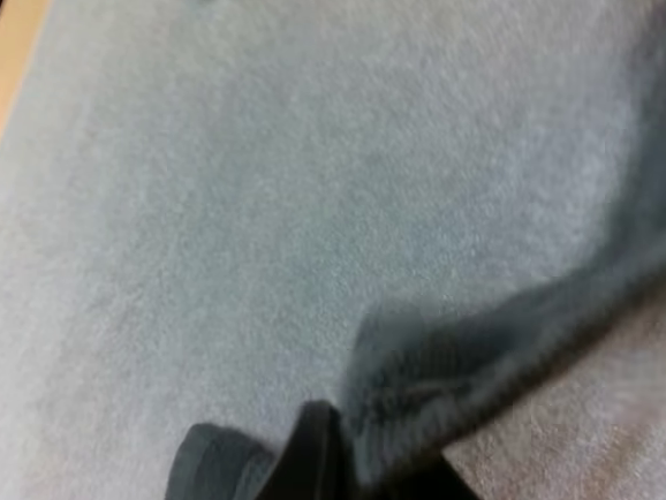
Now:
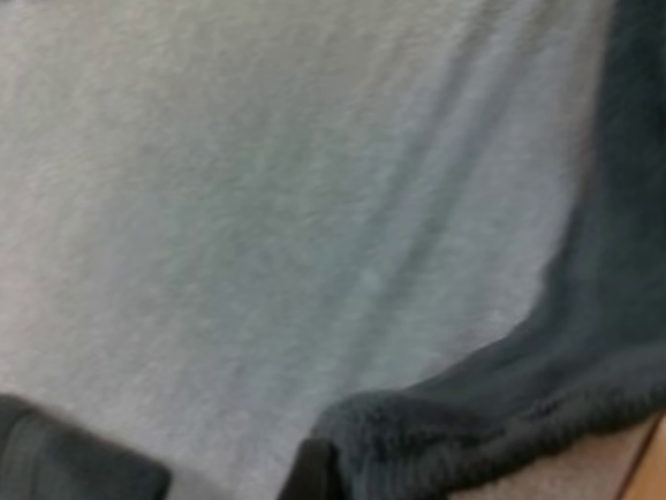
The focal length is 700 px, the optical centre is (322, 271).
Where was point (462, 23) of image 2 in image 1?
out of view
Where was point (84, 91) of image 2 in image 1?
[301, 96]
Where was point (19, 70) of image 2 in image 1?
[227, 76]
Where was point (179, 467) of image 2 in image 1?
out of view
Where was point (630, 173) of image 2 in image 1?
out of view
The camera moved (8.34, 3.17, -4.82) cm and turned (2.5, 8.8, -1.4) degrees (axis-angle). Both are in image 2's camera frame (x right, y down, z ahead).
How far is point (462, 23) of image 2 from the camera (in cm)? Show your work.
In image 1: out of view, so can't triangulate
Depth by eye ≈ 39.3 cm
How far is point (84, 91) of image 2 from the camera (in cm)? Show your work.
In image 1: (301, 96)
Lens distortion: small
With the camera's turn undone = (301, 96) rotated by (-2.5, -8.8, 1.4) degrees = (197, 124)
Disparity in x = 197 - 84 = 113 px
Pixels from centre = 197 - 322 = -125 px
Depth = (focal length * move right - pixels from centre * move ahead) / disparity = (700 * 8.34 - (-125) * (-4.82)) / 113 = (5838 - 602.5) / 113 = 5235.5 / 113 = 46.3 cm
